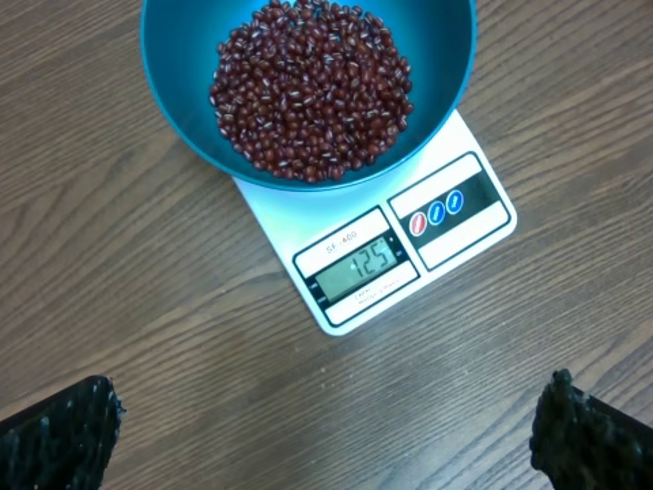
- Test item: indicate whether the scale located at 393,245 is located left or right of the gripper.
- right
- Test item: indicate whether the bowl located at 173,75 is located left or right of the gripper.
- left
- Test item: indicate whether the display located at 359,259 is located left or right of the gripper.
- right
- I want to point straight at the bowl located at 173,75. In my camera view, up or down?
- up
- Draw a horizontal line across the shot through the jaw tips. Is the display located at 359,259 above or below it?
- above
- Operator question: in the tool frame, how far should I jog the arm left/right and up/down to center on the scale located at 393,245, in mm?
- 40 mm right; 56 mm down
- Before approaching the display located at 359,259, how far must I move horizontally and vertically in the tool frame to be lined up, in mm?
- 17 mm right; 65 mm down
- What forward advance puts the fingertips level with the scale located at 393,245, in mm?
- 193 mm
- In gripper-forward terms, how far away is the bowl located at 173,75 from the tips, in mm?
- 183 mm
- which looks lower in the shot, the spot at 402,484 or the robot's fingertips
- the spot at 402,484
